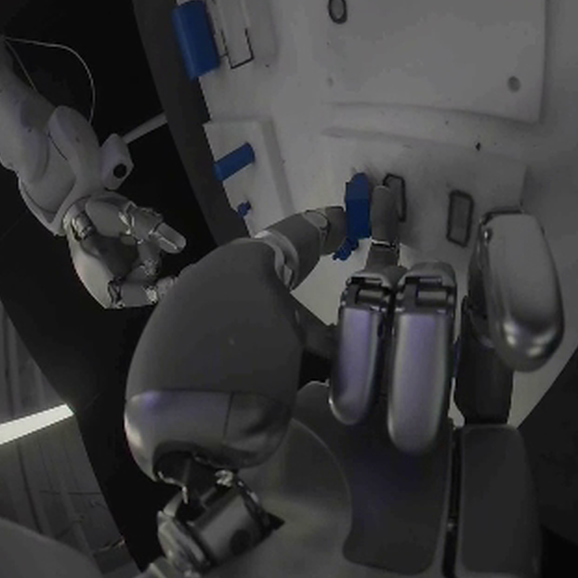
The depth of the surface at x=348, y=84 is 10.9 centimeters.
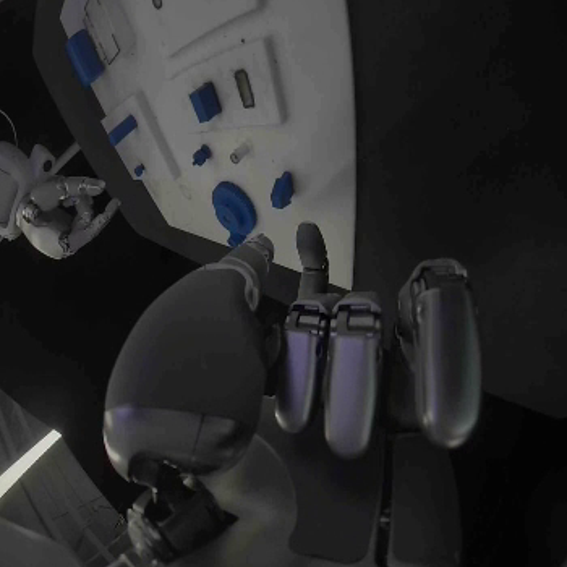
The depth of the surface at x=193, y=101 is 14.3 centimeters.
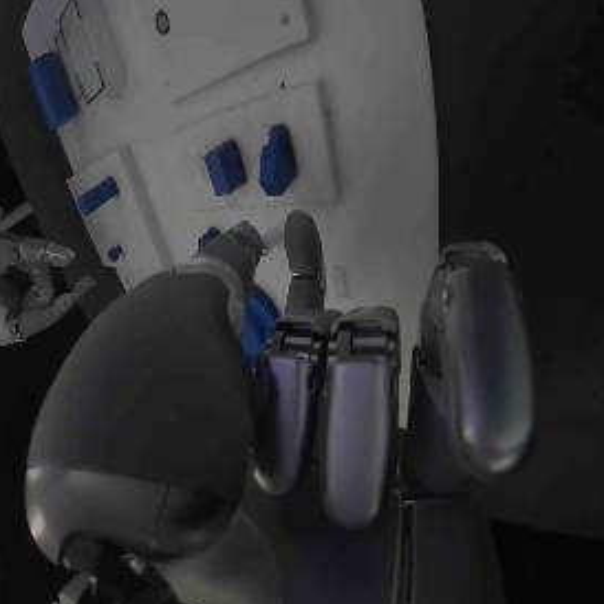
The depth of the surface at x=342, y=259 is 18.7 centimeters.
